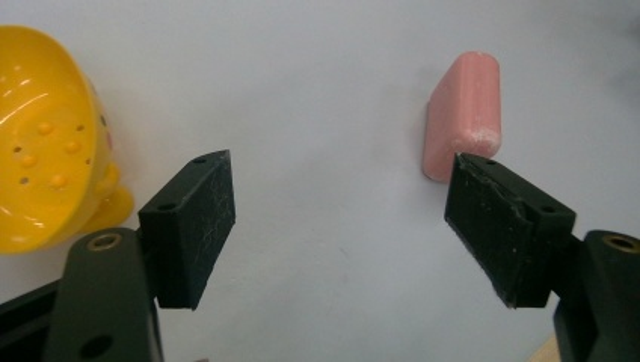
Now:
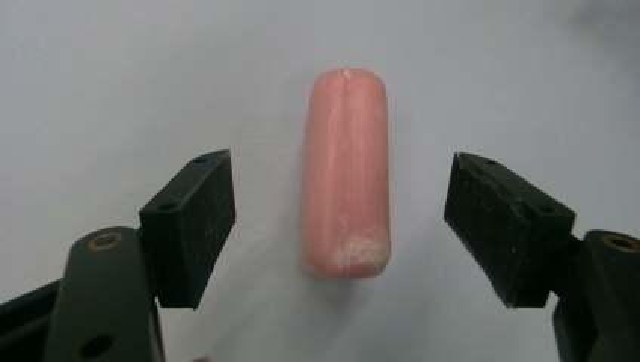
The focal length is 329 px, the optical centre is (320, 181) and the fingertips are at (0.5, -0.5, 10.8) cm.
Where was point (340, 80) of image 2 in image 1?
[474, 58]
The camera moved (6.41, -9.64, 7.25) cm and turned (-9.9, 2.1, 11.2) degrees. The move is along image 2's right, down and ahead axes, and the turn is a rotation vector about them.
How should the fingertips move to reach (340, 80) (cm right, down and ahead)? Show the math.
In image 1: (474, 58)
Lens distortion: small
Without the rotation = (474, 58) rotated by (9.9, -2.1, -11.2) degrees = (439, -39)
Disparity in y = -39 - 80 = -119 px
Pixels from centre = -39 - 181 = -220 px
Depth = (focal length · move down - pixels from centre · move ahead) / disparity = (329 · (-9.64) - (-220) · 7.25) / (-119) = (-3171.56 - (-1595)) / (-119) = -1576.56 / (-119) = 13.2 cm
Right of the camera = (x - centre x) · depth / focal length = (340 - 320) · 13.2 / 329 = 0.8 cm
Down from the camera = (y - centre y) · depth / focal length = (80 - 181) · 13.2 / 329 = -4.1 cm
From the fingertips = (right, down, depth) - fingertips = (0.8, -4.1, 13.2) - (0.5, -0.5, 10.8) = (0.3, -3.6, 2.4) cm
Is that point where the fingertips would close? no
